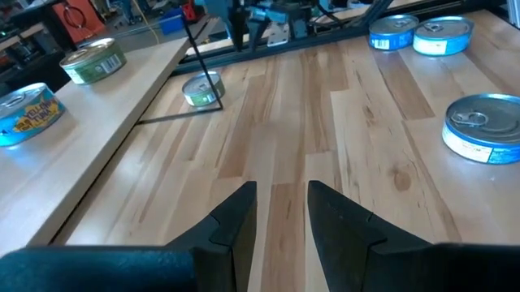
<question>Along the approach vector, what's the offset from the TCP to the silver-lidded tin at (481, 130)? In inches, please. Round it.</question>
<answer>approximately 7 inches</answer>
<question>The silver-lidded tin at (481, 130) - right of the hand or not?</question>
<answer>yep</answer>
